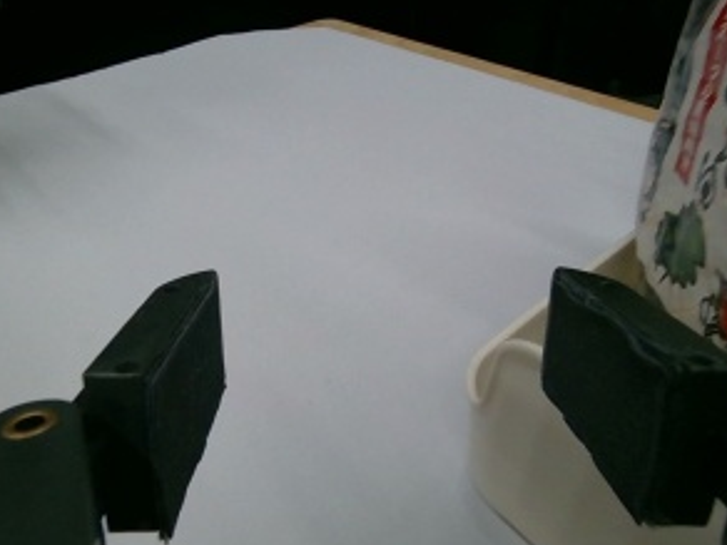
Prompt: Order point <270, 344> and the tray at <536, 456> by distance to the camera: which is closest?
Response: The tray at <536, 456>.

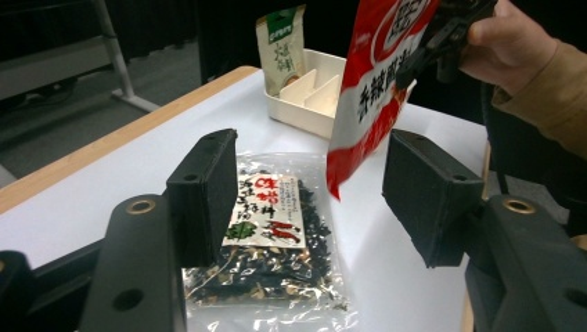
Prompt: Order the red packet at <374, 83> and point <89, 75> by distance to the camera: which is closest?
Response: The red packet at <374, 83>.

